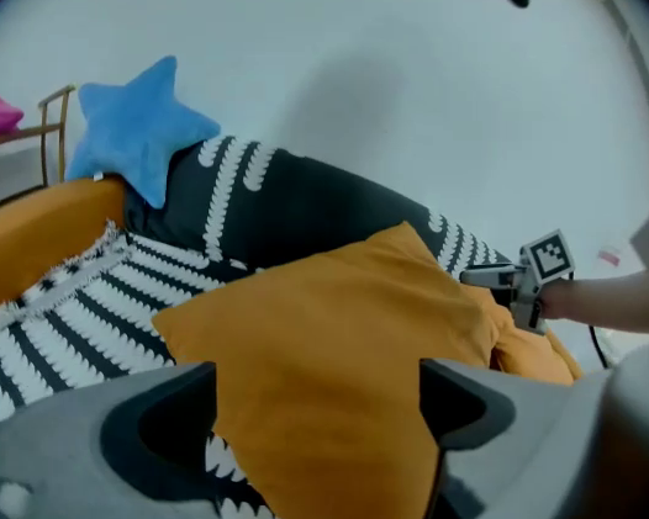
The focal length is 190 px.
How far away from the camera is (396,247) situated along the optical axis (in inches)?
12.81

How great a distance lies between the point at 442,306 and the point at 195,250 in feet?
1.75

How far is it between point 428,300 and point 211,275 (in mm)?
411

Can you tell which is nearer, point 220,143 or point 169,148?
point 169,148

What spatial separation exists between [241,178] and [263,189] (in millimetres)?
59

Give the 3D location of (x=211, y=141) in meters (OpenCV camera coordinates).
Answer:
(-0.264, -0.286, 0.368)

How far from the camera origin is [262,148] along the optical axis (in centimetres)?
39.2

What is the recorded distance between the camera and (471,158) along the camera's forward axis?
414mm

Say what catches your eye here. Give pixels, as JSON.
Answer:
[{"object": "blue star cushion", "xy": [140, 136]}]

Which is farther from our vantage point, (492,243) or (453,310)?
(492,243)

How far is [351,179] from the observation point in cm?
42.4

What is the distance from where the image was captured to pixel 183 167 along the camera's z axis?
361 mm

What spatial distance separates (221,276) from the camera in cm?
37.4

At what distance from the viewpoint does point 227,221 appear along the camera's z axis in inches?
16.06

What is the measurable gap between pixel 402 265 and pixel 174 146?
518 mm

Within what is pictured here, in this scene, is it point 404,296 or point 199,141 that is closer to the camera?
point 404,296

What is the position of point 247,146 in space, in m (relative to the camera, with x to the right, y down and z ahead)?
(-0.177, -0.266, 0.385)

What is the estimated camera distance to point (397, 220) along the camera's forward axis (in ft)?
1.42
